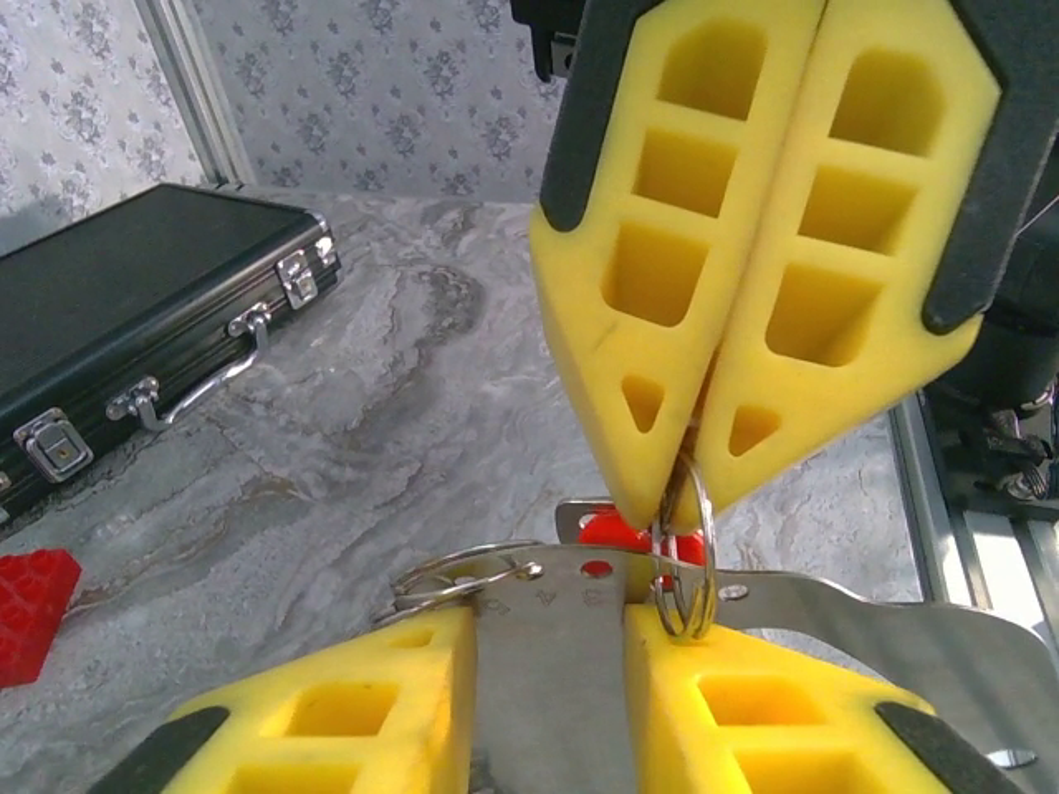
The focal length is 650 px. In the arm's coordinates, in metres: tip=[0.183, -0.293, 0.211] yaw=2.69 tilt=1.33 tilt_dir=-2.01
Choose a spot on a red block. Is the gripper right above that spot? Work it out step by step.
Red block: pixel (38, 579)
Going straight down, the gripper lands: below the picture
Offset right in the picture ~ -0.266 m
Offset up in the picture ~ 0.139 m
Picture right, in the arm's axes = (cos(yaw), sin(yaw)) = (cos(2.69), sin(2.69)) = (-0.900, 0.436)
Picture up, in the arm's axes = (-sin(yaw), cos(yaw)) = (-0.436, -0.900)
Move = offset right * picture right + offset up * picture up = -0.266 * (-0.900, 0.436) + 0.139 * (-0.436, -0.900) = (0.179, -0.241) m
New position = tip + move = (0.183, -0.293) + (0.179, -0.241) = (0.362, -0.534) m
Distance to move = sqrt(0.179**2 + (-0.241)**2) = 0.300 m
Lined up (within 0.02 m)? 0.300 >= 0.02, so no
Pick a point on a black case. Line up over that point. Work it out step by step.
Black case: pixel (144, 305)
Going straight down, the gripper lands: below the picture
Offset right in the picture ~ -0.269 m
Offset up in the picture ~ 0.309 m
Picture right, in the arm's axes = (cos(yaw), sin(yaw)) = (cos(2.69), sin(2.69)) = (-0.900, 0.436)
Picture up, in the arm's axes = (-sin(yaw), cos(yaw)) = (-0.436, -0.900)
Move = offset right * picture right + offset up * picture up = -0.269 * (-0.900, 0.436) + 0.309 * (-0.436, -0.900) = (0.107, -0.395) m
New position = tip + move = (0.183, -0.293) + (0.107, -0.395) = (0.290, -0.688) m
Distance to move = sqrt(0.107**2 + (-0.395)**2) = 0.409 m
Lined up to begin with (within 0.02 m)? 0.409 >= 0.02, so no
